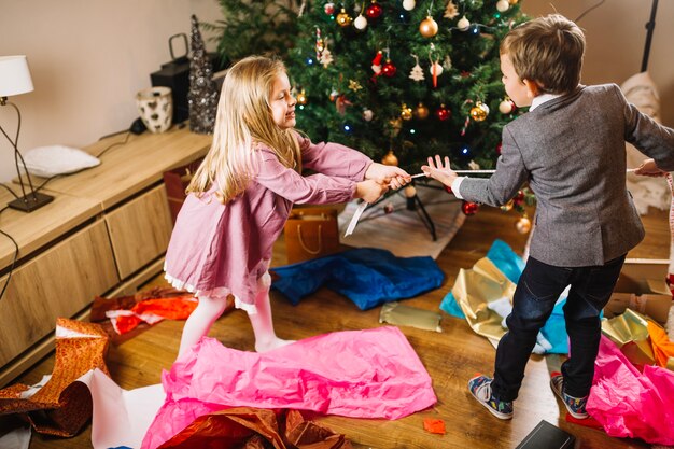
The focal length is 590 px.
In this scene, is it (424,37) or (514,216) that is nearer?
(424,37)

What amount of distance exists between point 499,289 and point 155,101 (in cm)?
189

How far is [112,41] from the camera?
295 centimetres

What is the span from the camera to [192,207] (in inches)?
75.6

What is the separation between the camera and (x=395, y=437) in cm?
185

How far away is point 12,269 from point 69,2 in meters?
1.32

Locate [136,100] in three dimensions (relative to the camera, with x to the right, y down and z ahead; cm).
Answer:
(-102, -63, 302)

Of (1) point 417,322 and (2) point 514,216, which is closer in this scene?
(1) point 417,322

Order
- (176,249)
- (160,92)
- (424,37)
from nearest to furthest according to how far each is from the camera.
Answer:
(176,249), (424,37), (160,92)

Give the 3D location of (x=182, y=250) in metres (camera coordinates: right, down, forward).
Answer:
(-0.50, 0.08, 1.93)

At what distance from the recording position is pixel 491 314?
2.33 metres

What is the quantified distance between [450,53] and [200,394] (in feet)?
5.49

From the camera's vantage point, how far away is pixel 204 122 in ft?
9.97

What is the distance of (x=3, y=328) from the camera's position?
6.93 feet

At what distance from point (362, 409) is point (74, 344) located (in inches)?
42.2

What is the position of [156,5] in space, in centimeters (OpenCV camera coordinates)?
(-95, -115, 314)

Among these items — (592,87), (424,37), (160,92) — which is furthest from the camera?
(160,92)

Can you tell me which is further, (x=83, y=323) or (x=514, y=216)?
(x=514, y=216)

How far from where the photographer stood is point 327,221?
8.65 feet

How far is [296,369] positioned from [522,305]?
76cm

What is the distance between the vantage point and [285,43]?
3.48 m

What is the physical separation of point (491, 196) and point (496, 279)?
94cm

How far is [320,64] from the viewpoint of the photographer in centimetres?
258
